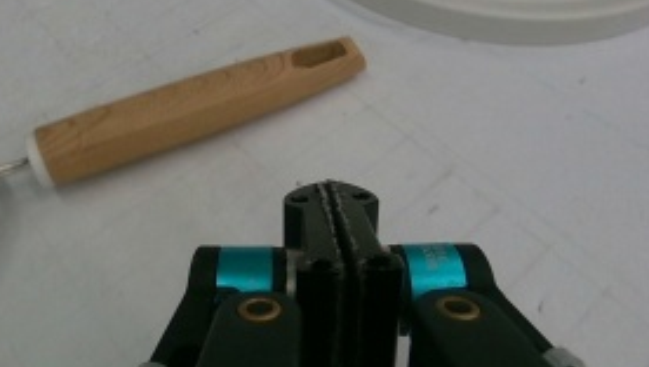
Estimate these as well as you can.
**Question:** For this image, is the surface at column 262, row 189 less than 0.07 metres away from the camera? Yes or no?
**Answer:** No.

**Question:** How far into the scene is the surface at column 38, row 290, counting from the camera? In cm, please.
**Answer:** 14.5 centimetres.

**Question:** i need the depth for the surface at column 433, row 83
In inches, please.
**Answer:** 8.0 inches.

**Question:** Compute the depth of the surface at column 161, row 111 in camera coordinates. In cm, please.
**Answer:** 16.5 centimetres.

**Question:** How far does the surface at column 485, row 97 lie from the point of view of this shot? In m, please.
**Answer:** 0.201 metres.

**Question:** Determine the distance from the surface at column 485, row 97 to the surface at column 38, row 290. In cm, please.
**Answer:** 17.0 centimetres.

